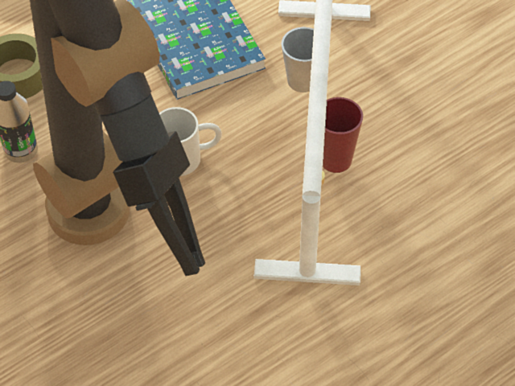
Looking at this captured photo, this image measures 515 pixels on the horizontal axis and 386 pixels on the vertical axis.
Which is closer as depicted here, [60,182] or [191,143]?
[60,182]

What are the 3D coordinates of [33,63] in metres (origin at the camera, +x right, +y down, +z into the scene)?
(-0.383, -0.222, 2.211)

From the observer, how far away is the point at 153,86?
218.1 cm

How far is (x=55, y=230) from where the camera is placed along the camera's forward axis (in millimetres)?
1998

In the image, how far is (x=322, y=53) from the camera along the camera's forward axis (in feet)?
6.333

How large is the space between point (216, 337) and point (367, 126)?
461mm

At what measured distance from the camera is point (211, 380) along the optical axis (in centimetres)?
186.5

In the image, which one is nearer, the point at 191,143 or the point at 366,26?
the point at 191,143

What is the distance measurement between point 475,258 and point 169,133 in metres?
0.549

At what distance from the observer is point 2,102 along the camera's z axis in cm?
198.7

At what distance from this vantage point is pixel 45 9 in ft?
5.132

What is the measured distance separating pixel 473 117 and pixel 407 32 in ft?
0.696

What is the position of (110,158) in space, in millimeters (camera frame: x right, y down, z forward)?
(-217, -52, 1916)

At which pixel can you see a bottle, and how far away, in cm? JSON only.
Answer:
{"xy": [16, 125], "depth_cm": 201.4}

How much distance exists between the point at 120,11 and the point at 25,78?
55.0 centimetres

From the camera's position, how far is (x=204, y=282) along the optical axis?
77.14 inches

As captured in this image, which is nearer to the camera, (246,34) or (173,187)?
(173,187)

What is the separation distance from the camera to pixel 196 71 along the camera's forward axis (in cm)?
216.5
